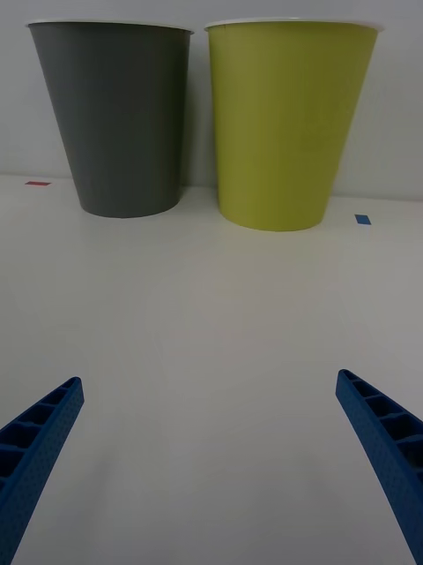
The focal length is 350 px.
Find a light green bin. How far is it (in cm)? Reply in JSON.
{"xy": [282, 132], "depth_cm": 39.7}
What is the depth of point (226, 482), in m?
0.19
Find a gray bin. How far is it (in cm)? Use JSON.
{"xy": [119, 124], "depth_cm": 42.4}
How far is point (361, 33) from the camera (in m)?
0.35
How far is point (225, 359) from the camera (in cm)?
26.8
